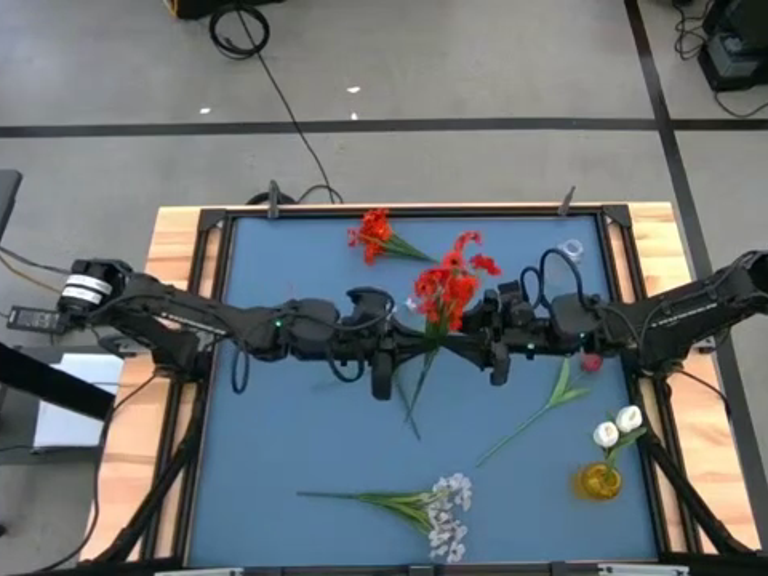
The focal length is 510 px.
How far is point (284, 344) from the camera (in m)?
0.716
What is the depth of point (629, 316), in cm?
74.0
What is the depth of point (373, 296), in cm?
73.6
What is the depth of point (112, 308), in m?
0.664
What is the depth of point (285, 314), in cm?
67.9
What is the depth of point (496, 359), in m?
0.681
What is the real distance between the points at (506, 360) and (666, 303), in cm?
24.9
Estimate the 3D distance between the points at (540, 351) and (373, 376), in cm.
25.0
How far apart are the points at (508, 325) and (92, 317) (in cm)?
56.2
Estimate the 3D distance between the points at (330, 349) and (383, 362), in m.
0.091
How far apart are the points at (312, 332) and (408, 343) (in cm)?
15.7
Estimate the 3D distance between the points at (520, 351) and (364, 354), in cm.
23.2
